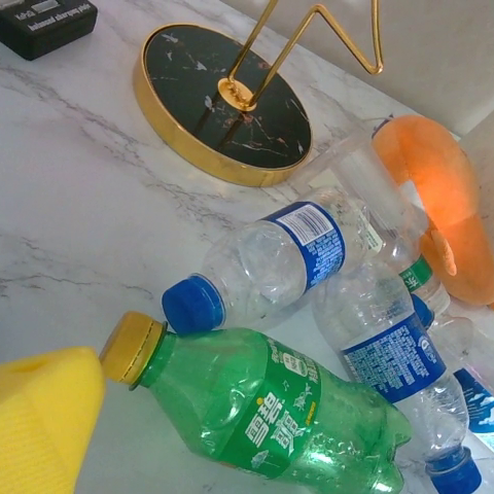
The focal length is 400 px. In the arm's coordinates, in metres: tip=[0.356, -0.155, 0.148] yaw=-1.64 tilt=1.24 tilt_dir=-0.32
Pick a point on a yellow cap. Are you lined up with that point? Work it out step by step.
Yellow cap: pixel (131, 345)
Where the gripper would land if lowered straight down: (132, 452)
Error right in the picture ≈ -0.022 m
Error up in the picture ≈ 0.032 m
Picture right, in the arm's axes = (cos(yaw), sin(yaw)) = (cos(-1.64), sin(-1.64)) = (-0.069, -0.998)
Picture up, in the arm's axes = (-sin(yaw), cos(yaw)) = (0.998, -0.069)
Move = error right × picture right + error up × picture up = -0.022 × (-0.069, -0.998) + 0.032 × (0.998, -0.069) = (0.033, 0.020) m
New position = tip + move = (0.356, -0.155) + (0.033, 0.020) = (0.389, -0.135) m
Distance to move = √(0.033² + 0.020²) = 0.039 m
Lined up (within 0.02 m)? 0.039 ≥ 0.02, so no
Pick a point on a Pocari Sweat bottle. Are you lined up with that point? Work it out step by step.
Pocari Sweat bottle: pixel (256, 272)
Where the gripper would land if lowered straight down: (132, 452)
Error right in the picture ≈ 0.031 m
Error up in the picture ≈ 0.087 m
Picture right, in the arm's axes = (cos(yaw), sin(yaw)) = (cos(-1.64), sin(-1.64)) = (-0.069, -0.998)
Picture up, in the arm's axes = (-sin(yaw), cos(yaw)) = (0.998, -0.069)
Move = error right × picture right + error up × picture up = 0.031 × (-0.069, -0.998) + 0.087 × (0.998, -0.069) = (0.085, -0.037) m
New position = tip + move = (0.356, -0.155) + (0.085, -0.037) = (0.441, -0.192) m
Distance to move = √(0.085² + (-0.037)²) = 0.093 m
Lined up (within 0.02 m)? 0.093 ≥ 0.02, so no
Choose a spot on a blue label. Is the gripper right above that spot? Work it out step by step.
Blue label: pixel (398, 360)
Where the gripper would land if lowered straight down: (132, 452)
Error right in the picture ≈ 0.132 m
Error up in the picture ≈ 0.059 m
Picture right, in the arm's axes = (cos(yaw), sin(yaw)) = (cos(-1.64), sin(-1.64)) = (-0.069, -0.998)
Picture up, in the arm's axes = (-sin(yaw), cos(yaw)) = (0.998, -0.069)
Move = error right × picture right + error up × picture up = 0.132 × (-0.069, -0.998) + 0.059 × (0.998, -0.069) = (0.050, -0.136) m
New position = tip + move = (0.356, -0.155) + (0.050, -0.136) = (0.406, -0.291) m
Distance to move = √(0.050² + (-0.136)²) = 0.145 m
Lined up (within 0.02 m)? 0.145 ≥ 0.02, so no
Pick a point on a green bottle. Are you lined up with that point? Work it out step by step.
Green bottle: pixel (250, 403)
Where the gripper would land if lowered straight down: (132, 452)
Error right in the picture ≈ 0.030 m
Error up in the picture ≈ 0.015 m
Picture right, in the arm's axes = (cos(yaw), sin(yaw)) = (cos(-1.64), sin(-1.64)) = (-0.069, -0.998)
Picture up, in the arm's axes = (-sin(yaw), cos(yaw)) = (0.998, -0.069)
Move = error right × picture right + error up × picture up = 0.030 × (-0.069, -0.998) + 0.015 × (0.998, -0.069) = (0.013, -0.031) m
New position = tip + move = (0.356, -0.155) + (0.013, -0.031) = (0.369, -0.186) m
Distance to move = √(0.013² + (-0.031)²) = 0.034 m
Lined up (within 0.02 m)? 0.034 ≥ 0.02, so no
